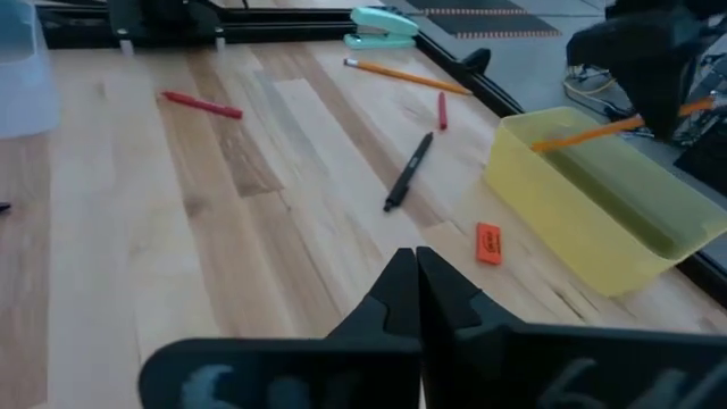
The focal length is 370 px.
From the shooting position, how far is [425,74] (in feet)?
1.795

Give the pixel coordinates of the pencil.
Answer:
(615, 127)

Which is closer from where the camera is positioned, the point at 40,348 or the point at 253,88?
the point at 40,348

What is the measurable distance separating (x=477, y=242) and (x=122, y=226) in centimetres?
28.9

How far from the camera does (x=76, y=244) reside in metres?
0.257

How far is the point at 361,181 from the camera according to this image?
36.2 cm

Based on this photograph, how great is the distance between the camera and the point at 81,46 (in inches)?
16.61

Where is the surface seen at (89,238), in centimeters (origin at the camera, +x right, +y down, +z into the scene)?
(-20.2, 2.3, 26.2)

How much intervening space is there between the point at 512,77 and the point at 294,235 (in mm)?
2809

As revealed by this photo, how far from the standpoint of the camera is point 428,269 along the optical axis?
3.43 inches

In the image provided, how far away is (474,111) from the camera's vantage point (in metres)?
0.501

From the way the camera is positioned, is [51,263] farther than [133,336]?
Yes

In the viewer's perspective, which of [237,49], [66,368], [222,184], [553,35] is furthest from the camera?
[553,35]

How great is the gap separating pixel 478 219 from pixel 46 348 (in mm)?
333

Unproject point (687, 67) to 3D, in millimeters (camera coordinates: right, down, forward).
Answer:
(226, -99, 259)

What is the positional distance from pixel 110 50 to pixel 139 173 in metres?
0.227

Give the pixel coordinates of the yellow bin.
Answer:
(591, 199)

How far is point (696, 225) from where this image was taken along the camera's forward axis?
1.086 ft

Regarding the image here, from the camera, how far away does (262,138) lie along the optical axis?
377 mm
